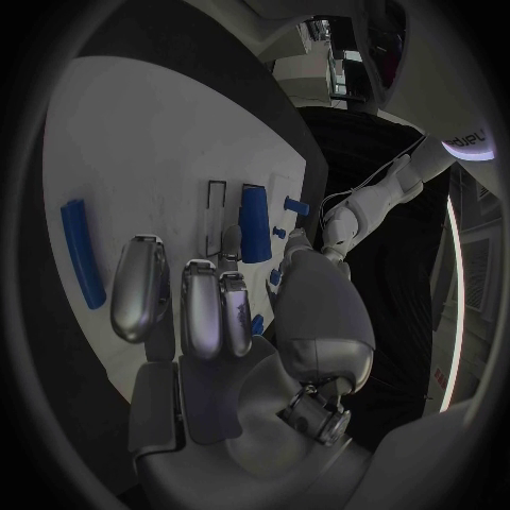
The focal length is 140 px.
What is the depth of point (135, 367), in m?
0.084
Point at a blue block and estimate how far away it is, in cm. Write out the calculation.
Position in the image: (255, 220)
Endpoints: (239, 224), (268, 222)
Apparent size = √((268 − 239)² + (224 − 222)²) = 29 px
Physical size ≈ 3.0 cm
Distance from the camera = focal length × physical size / apparent size = 140 × 3.0 / 29 = 14.5 cm
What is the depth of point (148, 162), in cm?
7.4
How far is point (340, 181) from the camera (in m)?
1.095
